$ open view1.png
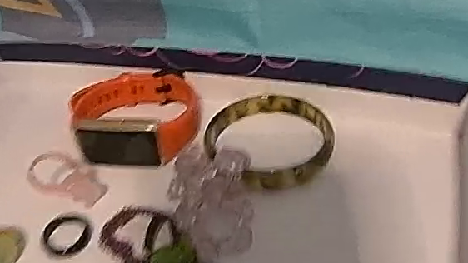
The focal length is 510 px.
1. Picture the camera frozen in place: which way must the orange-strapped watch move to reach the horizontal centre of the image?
right
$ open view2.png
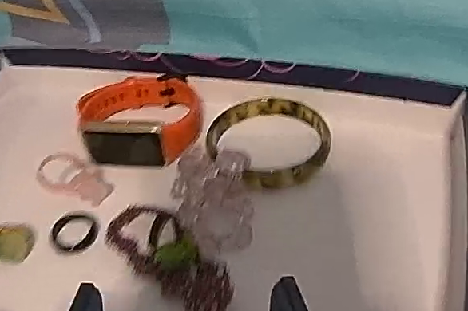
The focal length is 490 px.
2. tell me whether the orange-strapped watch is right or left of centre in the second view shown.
left
